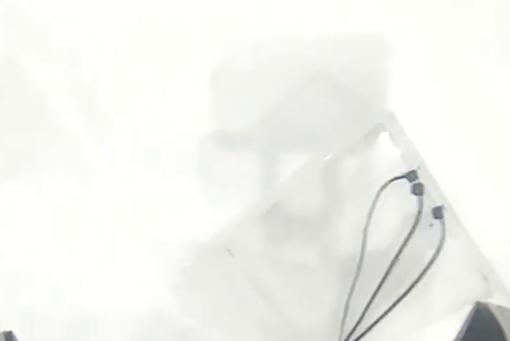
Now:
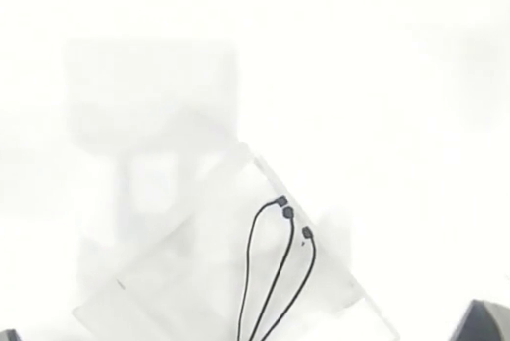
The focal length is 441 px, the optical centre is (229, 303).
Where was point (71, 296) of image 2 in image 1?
[181, 261]
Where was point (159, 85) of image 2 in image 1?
[289, 45]
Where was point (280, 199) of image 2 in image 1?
[410, 174]
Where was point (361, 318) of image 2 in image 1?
hidden
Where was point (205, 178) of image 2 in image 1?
[327, 146]
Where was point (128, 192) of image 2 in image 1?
[247, 159]
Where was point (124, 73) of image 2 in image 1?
[254, 34]
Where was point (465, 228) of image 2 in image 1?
out of view
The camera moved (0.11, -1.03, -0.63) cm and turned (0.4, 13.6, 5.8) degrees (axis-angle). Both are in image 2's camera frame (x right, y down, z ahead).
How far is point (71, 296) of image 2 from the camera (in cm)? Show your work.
Same point in image 1: (181, 261)
Lens distortion: small
With the camera's turn undone = (181, 261) rotated by (-0.4, -13.6, -5.8) degrees = (66, 273)
Parallax in y = 273 − 296 = -23 px
Pixels from centre = 273 − 303 = -30 px
Depth = (focal length × move down − pixels from centre × move ahead) / parallax = (441 × (-1.03) − (-30) × (-0.63)) / (-23) = (-454.23 − 18.9) / (-23) = -473.13 / (-23) = 20.6 cm
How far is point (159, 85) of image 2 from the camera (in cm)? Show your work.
Same point in image 1: (289, 45)
Lens distortion: small
With the camera's turn undone = (289, 45) rotated by (-0.4, -13.6, -5.8) degrees = (158, 49)
Parallax in y = 49 − 85 = -36 px
Pixels from centre = 49 − 303 = -254 px
Depth = (focal length × move down − pixels from centre × move ahead) / parallax = (441 × (-1.03) − (-254) × (-0.63)) / (-36) = (-454.23 − 160.02) / (-36) = -614.25 / (-36) = 17.1 cm
